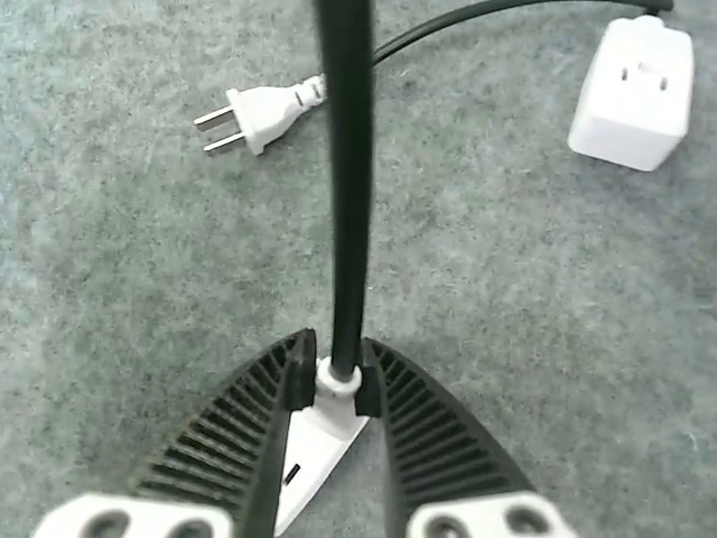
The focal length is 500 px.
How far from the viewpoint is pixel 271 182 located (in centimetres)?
19.0

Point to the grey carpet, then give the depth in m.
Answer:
(136,259), 0.190 m

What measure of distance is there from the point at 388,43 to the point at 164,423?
0.161 meters

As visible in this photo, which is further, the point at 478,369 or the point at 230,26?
the point at 230,26

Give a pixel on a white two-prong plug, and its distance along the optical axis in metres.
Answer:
(320, 444), 0.155 metres

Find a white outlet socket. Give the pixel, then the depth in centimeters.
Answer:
[633, 91], 15.8 centimeters

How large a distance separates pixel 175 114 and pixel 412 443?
165 mm

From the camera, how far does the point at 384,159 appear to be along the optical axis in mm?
188

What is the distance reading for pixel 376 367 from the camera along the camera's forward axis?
11.7 cm

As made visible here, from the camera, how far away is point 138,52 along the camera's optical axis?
0.678 ft

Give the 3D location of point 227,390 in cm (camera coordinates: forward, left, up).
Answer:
(10.3, 2.9, -2.5)

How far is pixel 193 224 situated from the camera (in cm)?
19.0

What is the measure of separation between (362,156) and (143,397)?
0.470 feet

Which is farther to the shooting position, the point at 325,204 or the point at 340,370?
the point at 325,204

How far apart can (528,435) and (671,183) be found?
0.101 m

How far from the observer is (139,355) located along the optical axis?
7.18 inches

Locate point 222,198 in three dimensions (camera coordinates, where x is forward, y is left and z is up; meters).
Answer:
(0.191, 0.056, 0.027)

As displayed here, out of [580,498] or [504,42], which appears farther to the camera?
[504,42]

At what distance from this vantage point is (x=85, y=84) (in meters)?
0.206

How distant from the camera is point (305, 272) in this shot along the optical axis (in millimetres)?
182
